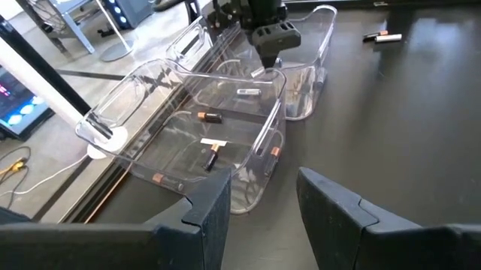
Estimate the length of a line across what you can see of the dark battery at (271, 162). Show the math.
True span ~ 4.2 cm
Edge pixels: (267, 176), (276, 147)
Span in the image = sqrt((276 - 267)**2 + (176 - 147)**2) = 30 px
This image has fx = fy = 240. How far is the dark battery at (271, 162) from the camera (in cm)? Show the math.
Distance = focal length * true span / span in the image = 240 * 4.2 / 30 = 33.6 cm
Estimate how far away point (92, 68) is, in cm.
261.5
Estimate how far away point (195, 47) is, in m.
0.51
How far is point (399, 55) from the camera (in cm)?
42.5
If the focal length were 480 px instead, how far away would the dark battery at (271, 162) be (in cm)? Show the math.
Distance = focal length * true span / span in the image = 480 * 4.2 / 30 = 67.2 cm
